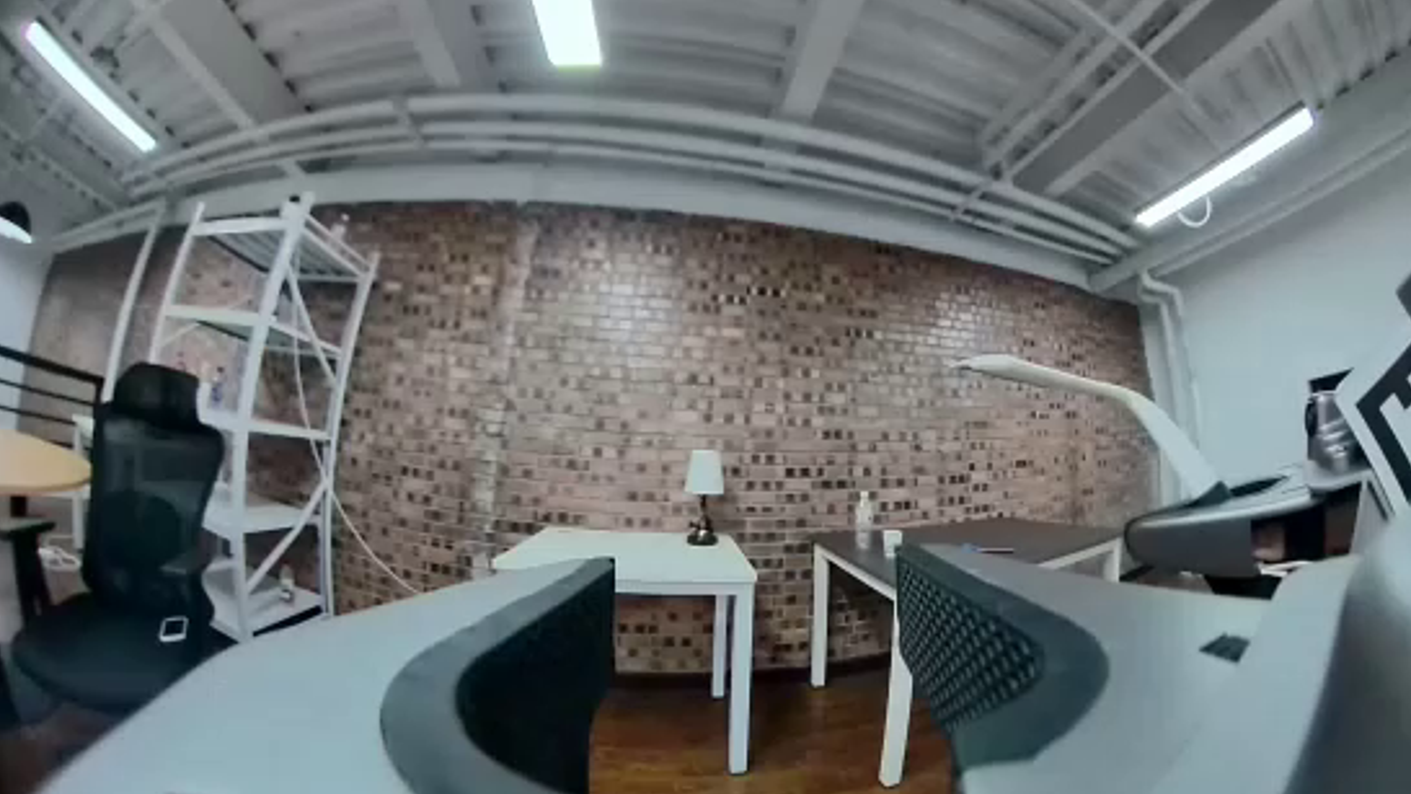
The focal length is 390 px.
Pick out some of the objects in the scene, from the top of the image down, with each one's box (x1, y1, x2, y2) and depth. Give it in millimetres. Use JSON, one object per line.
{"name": "white table lamp", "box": [685, 450, 724, 546], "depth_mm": 1514}
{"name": "dark brown table", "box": [811, 517, 1122, 786], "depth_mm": 1302}

